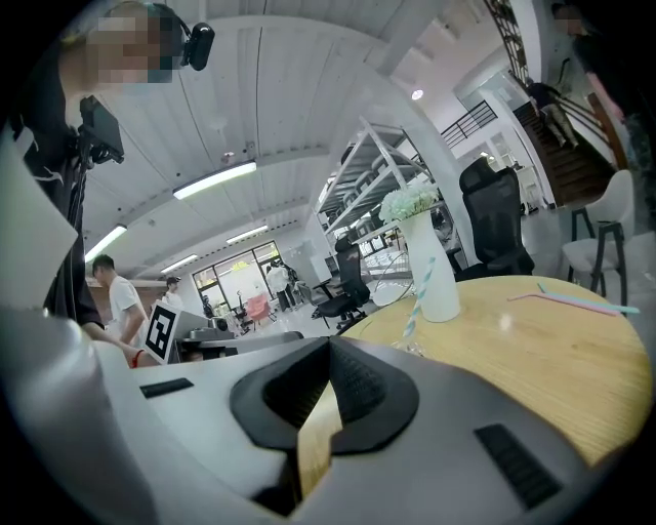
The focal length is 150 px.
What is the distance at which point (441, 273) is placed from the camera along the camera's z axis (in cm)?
27.8

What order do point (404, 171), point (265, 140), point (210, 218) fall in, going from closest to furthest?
point (404, 171) → point (265, 140) → point (210, 218)

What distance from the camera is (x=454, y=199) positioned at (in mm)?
1114

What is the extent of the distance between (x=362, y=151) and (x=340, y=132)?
1.151 m

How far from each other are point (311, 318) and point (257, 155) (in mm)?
3148

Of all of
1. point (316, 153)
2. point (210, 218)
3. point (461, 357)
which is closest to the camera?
point (461, 357)

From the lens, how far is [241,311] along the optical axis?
4.118m

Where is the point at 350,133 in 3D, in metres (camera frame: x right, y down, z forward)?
(0.317, -1.995, 2.003)

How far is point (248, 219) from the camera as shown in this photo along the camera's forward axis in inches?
146.38

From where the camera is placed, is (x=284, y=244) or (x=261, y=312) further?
(x=284, y=244)

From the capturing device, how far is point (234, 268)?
13.615ft

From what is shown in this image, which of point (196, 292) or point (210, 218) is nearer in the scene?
point (210, 218)

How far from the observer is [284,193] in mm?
3617

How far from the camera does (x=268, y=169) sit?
251.2 cm

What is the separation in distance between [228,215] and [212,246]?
4.295 ft

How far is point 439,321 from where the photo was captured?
28.7 centimetres

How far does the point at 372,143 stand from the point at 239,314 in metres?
5.013

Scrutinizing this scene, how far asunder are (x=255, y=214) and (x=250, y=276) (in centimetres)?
178.0

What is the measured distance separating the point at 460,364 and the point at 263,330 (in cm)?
397.2

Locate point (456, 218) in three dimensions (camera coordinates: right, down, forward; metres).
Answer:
(1.171, -0.396, 1.170)

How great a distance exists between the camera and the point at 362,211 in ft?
7.740

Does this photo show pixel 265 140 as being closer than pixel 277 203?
Yes

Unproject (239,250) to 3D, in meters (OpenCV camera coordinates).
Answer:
(-2.683, -0.329, 4.220)
